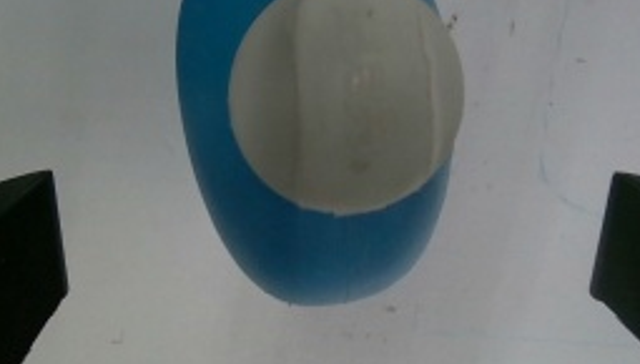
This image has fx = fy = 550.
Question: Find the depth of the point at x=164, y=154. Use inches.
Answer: about 10 inches

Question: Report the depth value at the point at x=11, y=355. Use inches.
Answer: about 3 inches

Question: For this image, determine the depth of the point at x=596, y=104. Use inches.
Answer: about 11 inches

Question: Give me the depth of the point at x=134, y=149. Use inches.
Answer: about 10 inches

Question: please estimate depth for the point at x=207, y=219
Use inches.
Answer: about 11 inches

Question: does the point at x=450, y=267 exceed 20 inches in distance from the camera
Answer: no

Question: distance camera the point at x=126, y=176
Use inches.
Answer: about 10 inches

